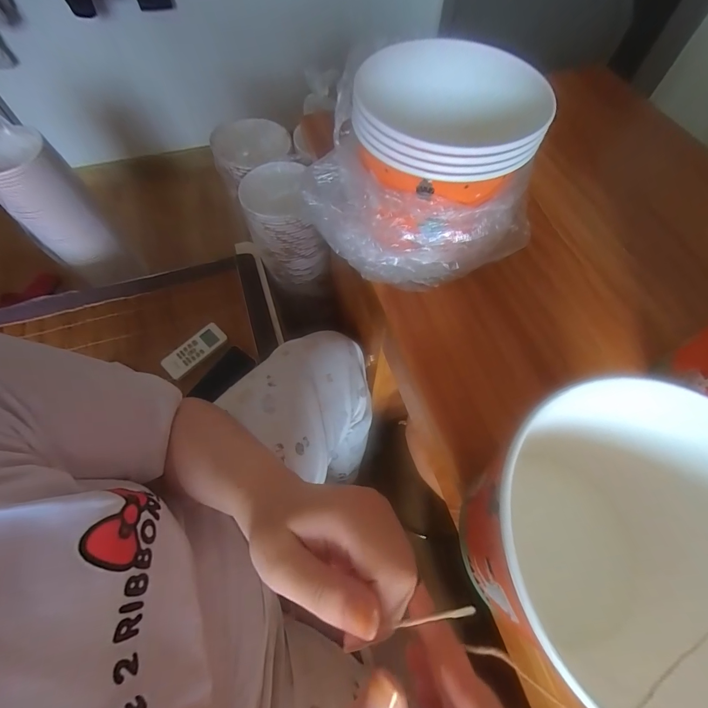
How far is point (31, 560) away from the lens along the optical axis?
191 millimetres

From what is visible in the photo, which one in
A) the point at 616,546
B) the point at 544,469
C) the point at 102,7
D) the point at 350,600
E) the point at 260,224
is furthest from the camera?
the point at 102,7

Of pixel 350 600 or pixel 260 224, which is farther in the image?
pixel 260 224

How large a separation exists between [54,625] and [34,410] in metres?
0.12

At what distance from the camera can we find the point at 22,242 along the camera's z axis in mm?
1449

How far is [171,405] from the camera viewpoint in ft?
1.18

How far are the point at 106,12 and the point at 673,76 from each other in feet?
5.41

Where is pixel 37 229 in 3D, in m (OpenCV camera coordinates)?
(-0.772, -0.303, 0.856)

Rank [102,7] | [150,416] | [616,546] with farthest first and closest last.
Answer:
[102,7] → [150,416] → [616,546]

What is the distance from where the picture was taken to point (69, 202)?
870mm

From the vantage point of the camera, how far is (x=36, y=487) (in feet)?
0.67

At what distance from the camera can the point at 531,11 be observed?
43.74 inches

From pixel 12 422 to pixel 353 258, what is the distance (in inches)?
11.39

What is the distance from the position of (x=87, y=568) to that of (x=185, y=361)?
20.75 inches

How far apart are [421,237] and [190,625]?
380 mm

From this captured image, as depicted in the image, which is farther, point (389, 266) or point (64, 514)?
point (389, 266)

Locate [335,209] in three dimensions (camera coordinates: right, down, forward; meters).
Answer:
(-0.019, -0.150, 0.364)

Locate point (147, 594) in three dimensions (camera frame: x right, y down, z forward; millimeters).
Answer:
(-148, 173, 252)

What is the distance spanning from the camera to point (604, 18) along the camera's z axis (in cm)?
77.2

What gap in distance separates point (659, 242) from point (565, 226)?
5.44 inches

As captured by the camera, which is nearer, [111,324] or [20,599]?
[20,599]

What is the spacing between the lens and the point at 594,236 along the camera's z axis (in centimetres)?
43.4

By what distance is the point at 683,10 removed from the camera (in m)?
0.64
